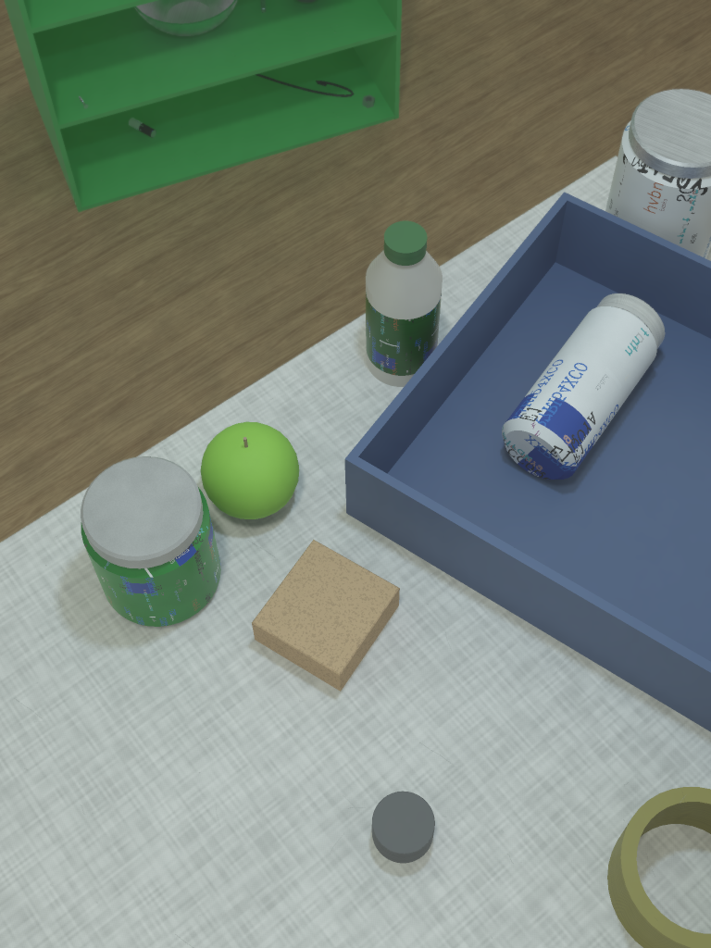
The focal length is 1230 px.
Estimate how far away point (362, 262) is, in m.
1.932
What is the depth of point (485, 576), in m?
0.840
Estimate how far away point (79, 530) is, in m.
0.895
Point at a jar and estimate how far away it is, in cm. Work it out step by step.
Location: (583, 387)
Edges: (524, 468), (647, 303)
Apparent size = sqrt((647 - 524)^2 + (468 - 303)^2) = 206 px
Actual size: about 15.7 cm
Distance from the camera = focal length * actual size / apparent size = 1230 * 15.7 / 206 = 93.7 cm
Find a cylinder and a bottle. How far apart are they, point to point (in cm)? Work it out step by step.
Cylinder: at (403, 827), depth: about 75.8 cm
Bottle: at (402, 305), depth: about 87.5 cm
Gap in the image plane: about 33.8 cm
Depth gap = 87.5 - 75.8 = 11.7 cm
Total distance = sqrt(gap in the image plane^2 + depth gap^2) = sqrt(33.8^2 + 11.7^2) = 35.8 cm
